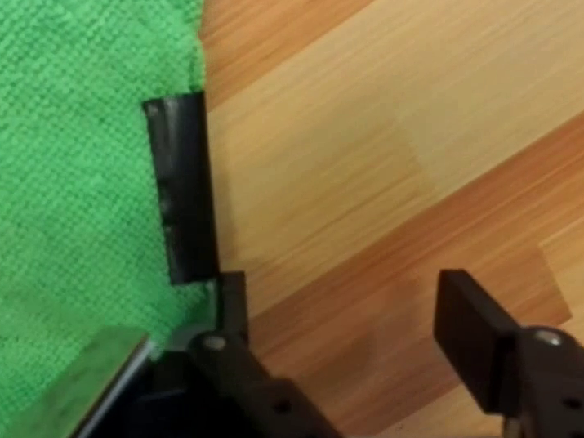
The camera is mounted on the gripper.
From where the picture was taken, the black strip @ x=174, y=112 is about 15 cm away.
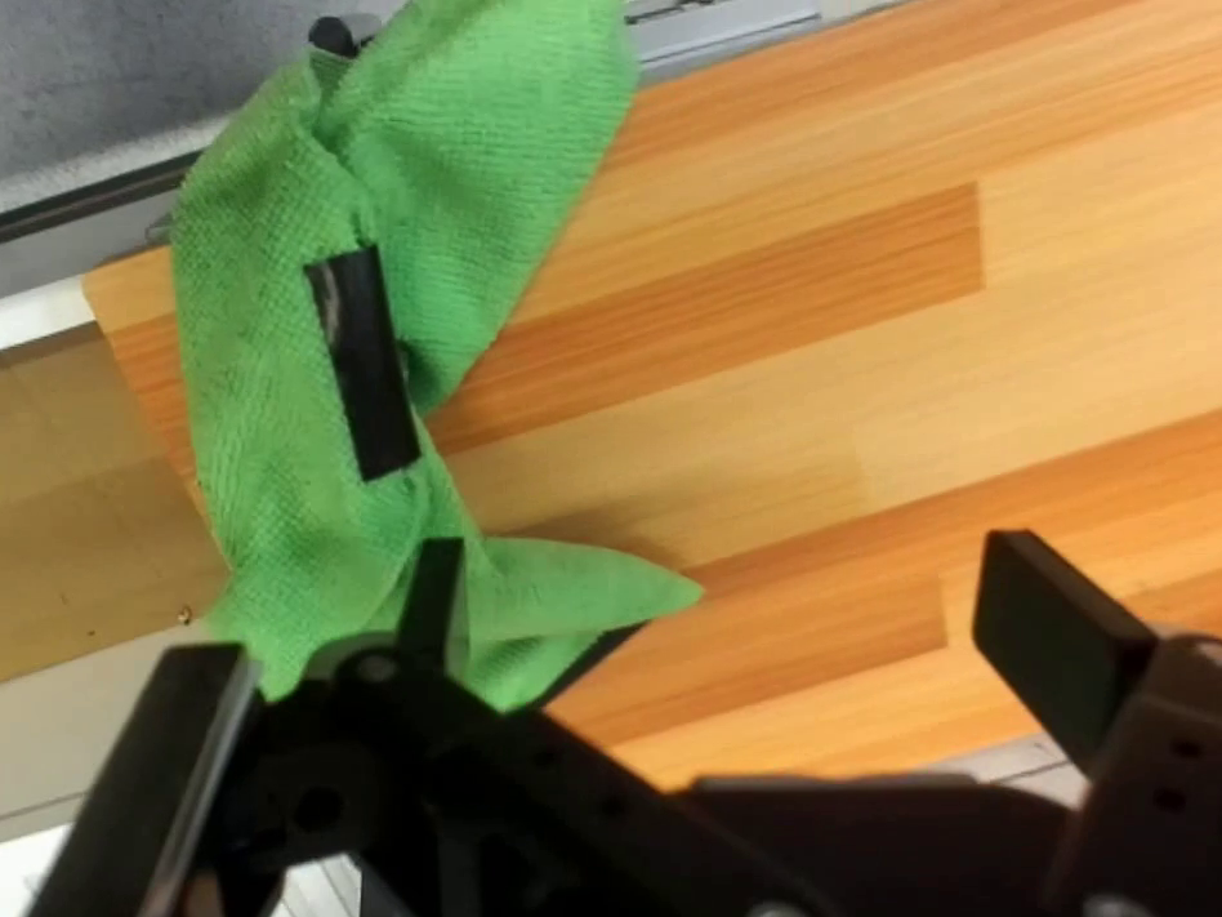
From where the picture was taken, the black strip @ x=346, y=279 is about 21 cm away.
